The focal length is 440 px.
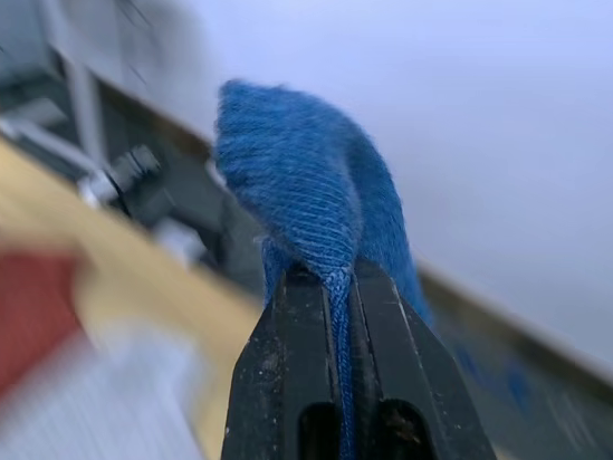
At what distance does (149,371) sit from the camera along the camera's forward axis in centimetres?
21.9

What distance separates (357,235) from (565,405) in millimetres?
1095

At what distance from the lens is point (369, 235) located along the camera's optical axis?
0.108m

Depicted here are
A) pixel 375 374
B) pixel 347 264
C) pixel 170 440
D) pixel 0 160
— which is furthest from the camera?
pixel 0 160

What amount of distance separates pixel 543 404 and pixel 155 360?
0.983 metres

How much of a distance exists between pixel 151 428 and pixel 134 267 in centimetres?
10.5

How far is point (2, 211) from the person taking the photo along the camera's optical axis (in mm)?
287

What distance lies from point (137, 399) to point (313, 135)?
0.172 meters

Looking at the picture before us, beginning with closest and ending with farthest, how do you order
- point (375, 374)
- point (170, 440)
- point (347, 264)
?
1. point (375, 374)
2. point (347, 264)
3. point (170, 440)

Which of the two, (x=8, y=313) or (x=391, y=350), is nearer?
(x=391, y=350)

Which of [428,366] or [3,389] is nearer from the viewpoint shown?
[428,366]

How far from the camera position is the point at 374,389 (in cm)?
6.2

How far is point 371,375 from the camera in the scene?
64 millimetres

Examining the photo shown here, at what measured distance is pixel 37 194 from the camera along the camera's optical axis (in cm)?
30.6

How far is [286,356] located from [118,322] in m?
0.206

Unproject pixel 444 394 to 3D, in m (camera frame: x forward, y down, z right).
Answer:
(0.062, 0.023, 0.019)

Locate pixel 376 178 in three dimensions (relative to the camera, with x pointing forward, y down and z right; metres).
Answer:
(0.119, -0.014, 0.019)

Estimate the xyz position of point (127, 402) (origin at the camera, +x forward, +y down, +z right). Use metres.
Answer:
(0.207, 0.083, -0.086)

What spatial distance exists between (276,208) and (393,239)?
0.043m

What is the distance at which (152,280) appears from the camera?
0.265 meters

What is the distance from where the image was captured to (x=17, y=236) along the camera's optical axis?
27.4 cm

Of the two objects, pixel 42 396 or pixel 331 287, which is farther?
pixel 42 396

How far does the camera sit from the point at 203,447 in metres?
0.200
